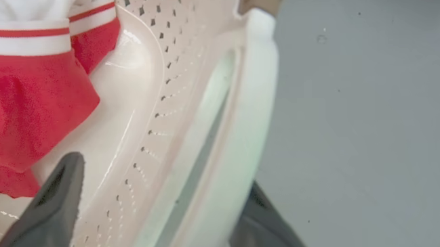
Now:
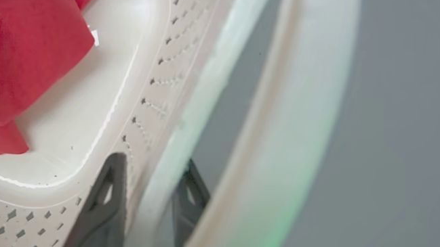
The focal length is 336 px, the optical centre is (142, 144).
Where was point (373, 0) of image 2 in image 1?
[392, 114]
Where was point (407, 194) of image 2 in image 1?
out of view
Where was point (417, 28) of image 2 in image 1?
out of view
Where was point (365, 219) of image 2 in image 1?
out of view
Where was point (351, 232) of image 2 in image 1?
out of view
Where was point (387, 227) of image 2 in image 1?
out of view
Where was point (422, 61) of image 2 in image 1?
out of view
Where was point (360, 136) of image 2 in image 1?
out of view
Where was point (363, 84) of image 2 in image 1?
out of view
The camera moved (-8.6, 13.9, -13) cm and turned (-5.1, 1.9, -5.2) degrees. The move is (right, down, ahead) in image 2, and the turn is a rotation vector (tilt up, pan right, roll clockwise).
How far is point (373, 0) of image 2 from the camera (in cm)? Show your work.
Same point in image 1: (392, 114)
Lens distortion: too large to triangulate
Depth ≈ 37.8 cm
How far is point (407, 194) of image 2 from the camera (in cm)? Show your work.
Same point in image 1: out of view, so can't triangulate
Depth ≈ 38.7 cm
